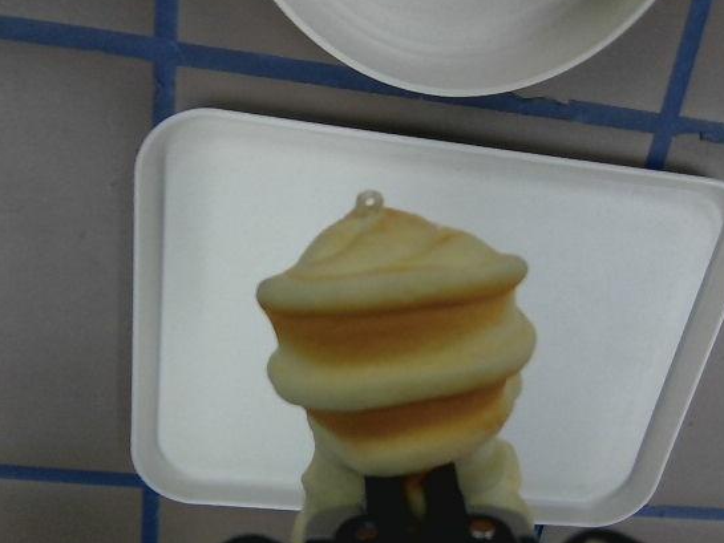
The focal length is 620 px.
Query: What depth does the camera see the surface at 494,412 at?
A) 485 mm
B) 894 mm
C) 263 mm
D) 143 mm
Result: D
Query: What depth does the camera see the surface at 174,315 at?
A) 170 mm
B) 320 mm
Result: B
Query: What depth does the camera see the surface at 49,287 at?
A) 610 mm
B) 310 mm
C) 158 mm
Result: B
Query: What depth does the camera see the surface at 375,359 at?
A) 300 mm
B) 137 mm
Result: B
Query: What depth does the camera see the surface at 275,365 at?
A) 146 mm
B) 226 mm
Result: A
